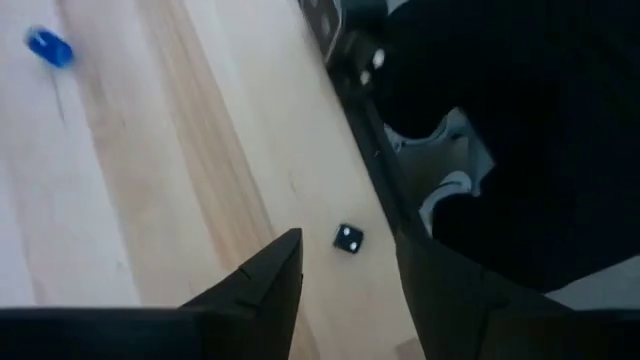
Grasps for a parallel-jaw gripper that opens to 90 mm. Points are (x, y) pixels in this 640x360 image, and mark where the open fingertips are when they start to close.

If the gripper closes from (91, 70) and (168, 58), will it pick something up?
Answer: No

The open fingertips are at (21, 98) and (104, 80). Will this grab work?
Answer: No

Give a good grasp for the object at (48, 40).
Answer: [[28, 74], [80, 29]]

